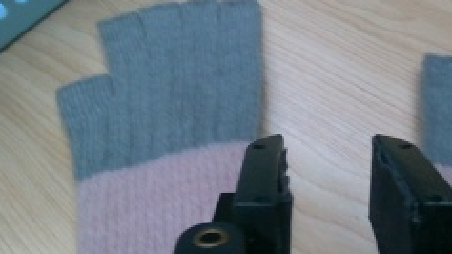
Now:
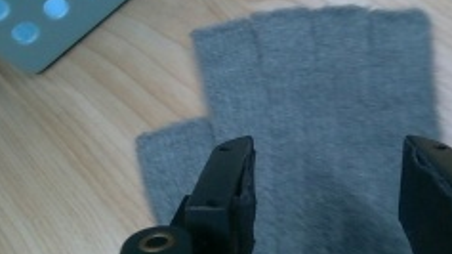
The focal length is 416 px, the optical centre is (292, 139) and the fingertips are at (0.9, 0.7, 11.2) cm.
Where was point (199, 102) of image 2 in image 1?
[103, 66]
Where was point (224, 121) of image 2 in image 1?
[118, 73]
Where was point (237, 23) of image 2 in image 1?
[128, 14]
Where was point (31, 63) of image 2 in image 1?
out of view
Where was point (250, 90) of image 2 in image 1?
[137, 53]
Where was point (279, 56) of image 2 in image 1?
[157, 31]
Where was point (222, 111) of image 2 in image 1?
[118, 67]
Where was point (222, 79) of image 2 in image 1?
[118, 49]
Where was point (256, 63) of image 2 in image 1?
[142, 37]
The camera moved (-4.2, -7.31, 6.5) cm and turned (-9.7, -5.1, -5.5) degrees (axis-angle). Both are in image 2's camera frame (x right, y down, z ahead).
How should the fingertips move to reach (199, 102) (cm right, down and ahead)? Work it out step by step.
Match in image 1: (103, 66)
Lens distortion: small
Corrected for the turn = (103, 66) rotated by (9.7, 5.1, 5.5) degrees = (149, -22)
Disparity in y = -22 - 102 = -124 px
Pixels from centre = -22 - 139 = -161 px
Depth = (focal length * move down - pixels from centre * move ahead) / disparity = (416 * (-7.31) - (-161) * 6.5) / (-124) = (-3040.96 - (-1046.5)) / (-124) = -1994.46 / (-124) = 16.1 cm
Right of the camera = (x - centre x) * depth / focal length = (199 - 292) * 16.1 / 416 = -3.6 cm
Down from the camera = (y - centre y) * depth / focal length = (102 - 139) * 16.1 / 416 = -1.4 cm
Offset = (right, down, depth) - fingertips = (-3.6, -1.4, 16.1) - (0.9, 0.7, 11.2) = (-4.5, -2.1, 4.9) cm
Would the fingertips close on that exact spot? no
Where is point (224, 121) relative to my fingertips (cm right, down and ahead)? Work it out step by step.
Match in image 1: (118, 73)
Lens distortion: small
Corrected for the turn = (118, 73) rotated by (9.7, 5.1, 5.5) degrees = (164, -14)
Disparity in y = -14 - 121 = -135 px
Pixels from centre = -14 - 139 = -153 px
Depth = (focal length * move down - pixels from centre * move ahead) / disparity = (416 * (-7.31) - (-153) * 6.5) / (-135) = (-3040.96 - (-994.5)) / (-135) = -2046.46 / (-135) = 15.2 cm
Right of the camera = (x - centre x) * depth / focal length = (224 - 292) * 15.2 / 416 = -2.5 cm
Down from the camera = (y - centre y) * depth / focal length = (121 - 139) * 15.2 / 416 = -0.7 cm
Offset = (right, down, depth) - fingertips = (-2.5, -0.7, 15.2) - (0.9, 0.7, 11.2) = (-3.4, -1.4, 4.0) cm
Would the fingertips close on that exact spot? no
